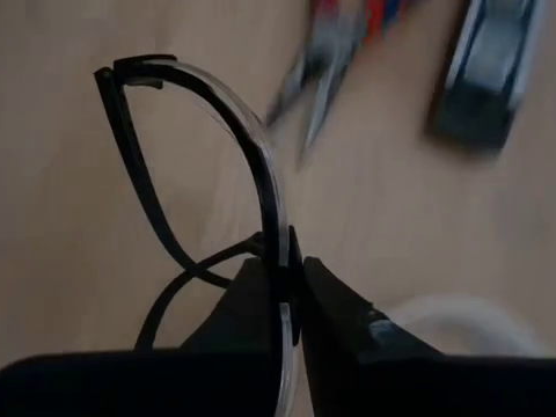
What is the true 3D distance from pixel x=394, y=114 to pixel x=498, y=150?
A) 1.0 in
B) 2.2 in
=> B
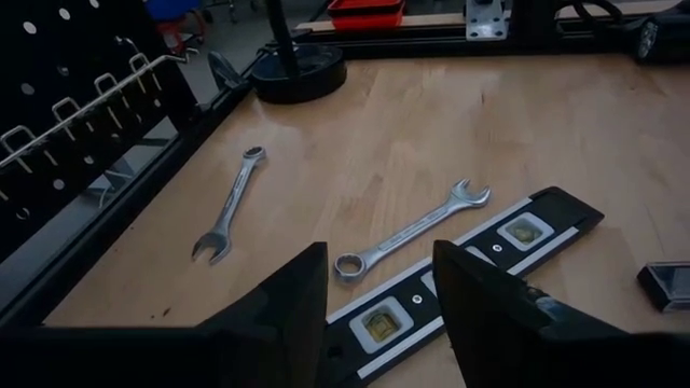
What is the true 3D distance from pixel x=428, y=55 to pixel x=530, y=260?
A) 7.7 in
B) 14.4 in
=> B
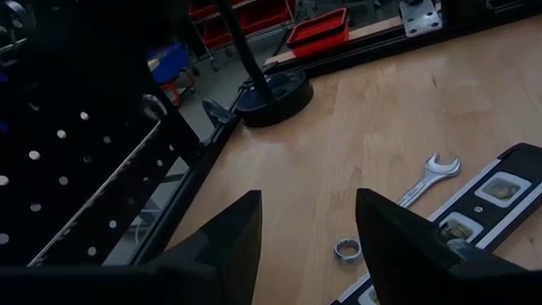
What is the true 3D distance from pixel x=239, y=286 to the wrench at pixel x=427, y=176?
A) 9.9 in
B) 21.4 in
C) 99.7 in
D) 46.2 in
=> A
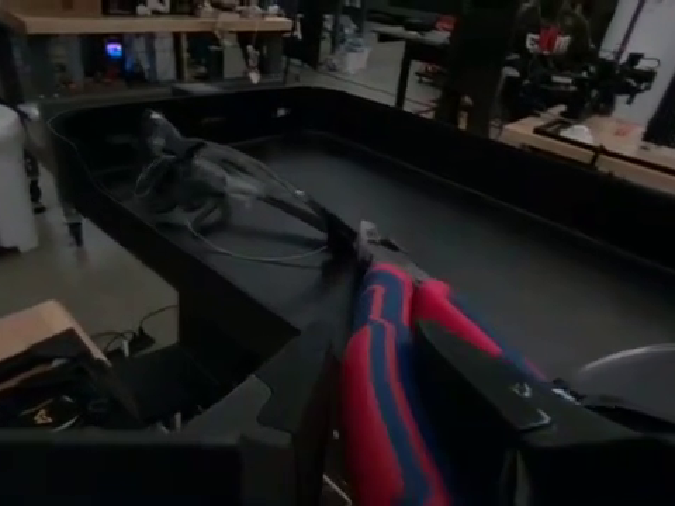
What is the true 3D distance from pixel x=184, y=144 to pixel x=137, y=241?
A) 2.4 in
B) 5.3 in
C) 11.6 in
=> A
